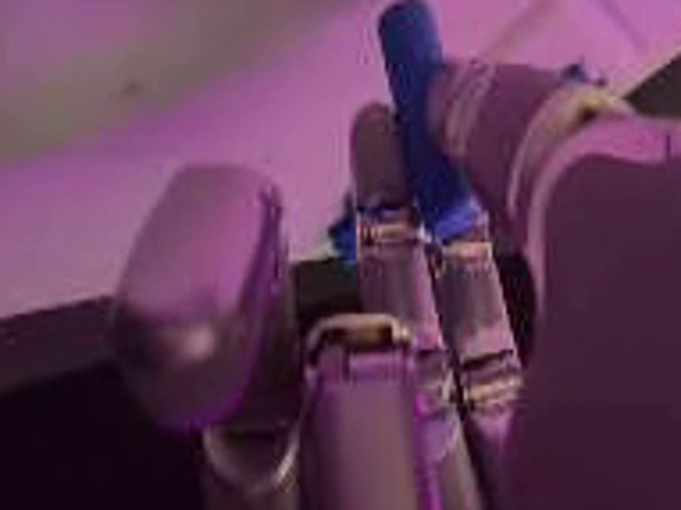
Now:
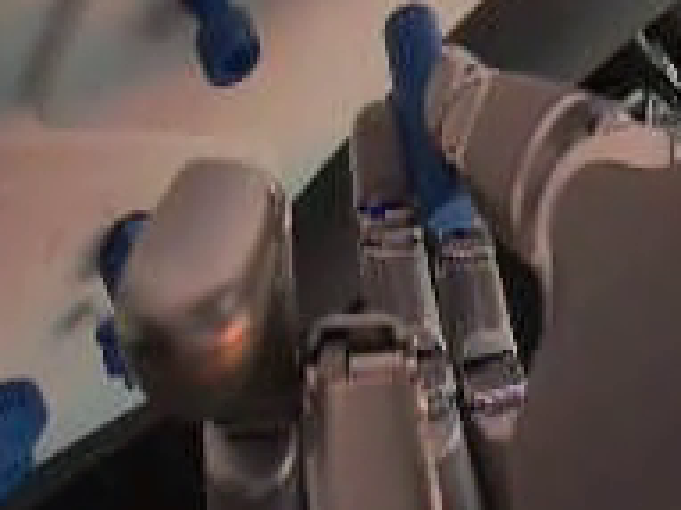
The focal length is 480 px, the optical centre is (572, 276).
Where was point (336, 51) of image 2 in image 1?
out of view
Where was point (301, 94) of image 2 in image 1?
[665, 26]
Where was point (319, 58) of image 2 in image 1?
out of view
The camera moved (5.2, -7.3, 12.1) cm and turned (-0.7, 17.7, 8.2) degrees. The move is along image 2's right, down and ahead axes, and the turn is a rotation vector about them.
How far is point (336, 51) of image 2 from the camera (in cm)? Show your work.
Same point in image 1: out of view, so can't triangulate
Depth ≈ 15.1 cm
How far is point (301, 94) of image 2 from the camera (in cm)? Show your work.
Same point in image 1: (665, 26)
Lens distortion: too large to triangulate
Depth ≈ 15.5 cm
